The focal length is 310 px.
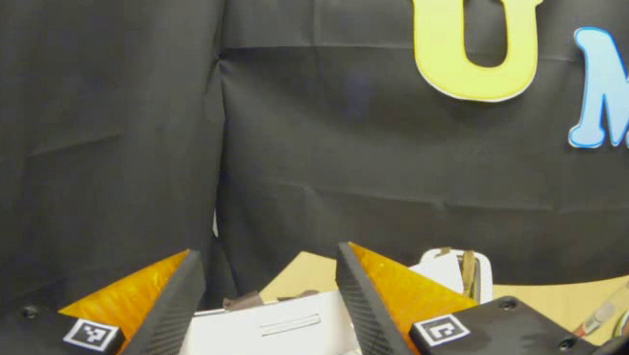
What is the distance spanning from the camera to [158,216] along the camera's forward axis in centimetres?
77.9

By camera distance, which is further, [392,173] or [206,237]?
[206,237]

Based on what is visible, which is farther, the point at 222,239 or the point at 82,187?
the point at 222,239

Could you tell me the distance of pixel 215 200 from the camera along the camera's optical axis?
993mm

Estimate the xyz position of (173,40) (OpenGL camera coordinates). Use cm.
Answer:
(-36.6, 39.8, -66.3)

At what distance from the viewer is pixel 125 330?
77 mm

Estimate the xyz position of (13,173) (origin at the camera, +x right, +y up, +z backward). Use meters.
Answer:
(-0.609, -0.035, -0.409)

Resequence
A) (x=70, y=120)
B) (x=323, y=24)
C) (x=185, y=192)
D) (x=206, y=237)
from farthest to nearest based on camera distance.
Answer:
(x=206, y=237) > (x=185, y=192) > (x=323, y=24) > (x=70, y=120)

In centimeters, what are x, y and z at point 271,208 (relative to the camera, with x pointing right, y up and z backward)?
(-12.6, -10.7, -91.1)

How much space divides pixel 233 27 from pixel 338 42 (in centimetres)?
33.8

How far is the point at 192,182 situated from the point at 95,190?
0.983 feet

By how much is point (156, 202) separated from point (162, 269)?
0.732 meters

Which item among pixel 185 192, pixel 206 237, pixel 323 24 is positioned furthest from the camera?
pixel 206 237

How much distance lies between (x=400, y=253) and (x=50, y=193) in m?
0.889

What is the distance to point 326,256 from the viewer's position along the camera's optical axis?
35.27 inches

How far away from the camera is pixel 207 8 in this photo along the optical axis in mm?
716

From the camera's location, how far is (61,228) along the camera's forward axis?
53.9cm

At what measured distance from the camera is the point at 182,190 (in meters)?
0.830

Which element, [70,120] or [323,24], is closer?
[70,120]

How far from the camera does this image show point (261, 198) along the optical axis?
0.915 meters

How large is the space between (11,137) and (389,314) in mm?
699

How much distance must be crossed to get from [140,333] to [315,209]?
777 mm

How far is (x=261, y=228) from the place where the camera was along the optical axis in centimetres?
95.6
